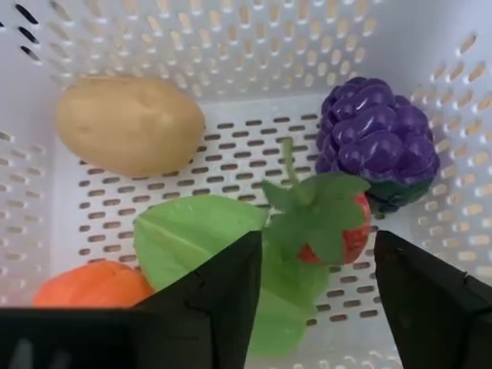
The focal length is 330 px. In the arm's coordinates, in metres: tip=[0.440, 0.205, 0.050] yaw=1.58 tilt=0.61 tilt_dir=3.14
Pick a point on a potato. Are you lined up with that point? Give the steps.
Potato: at (131, 125)
Where the gripper would land if lowered straight down: (319, 246)
Gap right in the picture ≈ -0.073 m
Gap up in the picture ≈ 0.049 m
Picture right, in the arm's axes = (cos(yaw), sin(yaw)) = (cos(1.58), sin(1.58)) = (-0.009, 1.000)
Picture up, in the arm's axes = (-sin(yaw), cos(yaw)) = (-1.000, -0.009)
Move = gap right × picture right + gap up × picture up = -0.073 × (-0.009, 1.000) + 0.049 × (-1.000, -0.009) = (-0.048, -0.073) m
Target = tip + move = (0.440, 0.205) + (-0.048, -0.073) = (0.392, 0.132) m
Length of the move = √((-0.048)² + (-0.073)²) = 0.087 m
Lined up (within 0.02 m)? 0.087 ≥ 0.02, so no
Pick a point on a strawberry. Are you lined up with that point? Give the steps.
Strawberry: at (333, 222)
Where the gripper would land if lowered straight down: (319, 246)
Gap right in the picture ≈ 0.005 m
Gap up in the picture ≈ 0.008 m
Picture right, in the arm's axes = (cos(yaw), sin(yaw)) = (cos(1.58), sin(1.58)) = (-0.009, 1.000)
Picture up, in the arm's axes = (-sin(yaw), cos(yaw)) = (-1.000, -0.009)
Move = gap right × picture right + gap up × picture up = 0.005 × (-0.009, 1.000) + 0.008 × (-1.000, -0.009) = (-0.008, 0.005) m
Target = tip + move = (0.440, 0.205) + (-0.008, 0.005) = (0.432, 0.210) m
Length of the move = √((-0.008)² + 0.005²) = 0.009 m
Lined up (within 0.02 m)? 0.009 < 0.02, so yes
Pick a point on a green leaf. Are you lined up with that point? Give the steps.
Green leaf: at (195, 238)
Where the gripper would land if lowered straight down: (319, 246)
Gap right in the picture ≈ -0.045 m
Gap up in the picture ≈ 0.004 m
Picture right, in the arm's axes = (cos(yaw), sin(yaw)) = (cos(1.58), sin(1.58)) = (-0.009, 1.000)
Picture up, in the arm's axes = (-sin(yaw), cos(yaw)) = (-1.000, -0.009)
Move = gap right × picture right + gap up × picture up = -0.045 × (-0.009, 1.000) + 0.004 × (-1.000, -0.009) = (-0.004, -0.045) m
Target = tip + move = (0.440, 0.205) + (-0.004, -0.045) = (0.436, 0.160) m
Length of the move = √((-0.004)² + (-0.045)²) = 0.045 m
Lined up (within 0.02 m)? 0.045 ≥ 0.02, so no
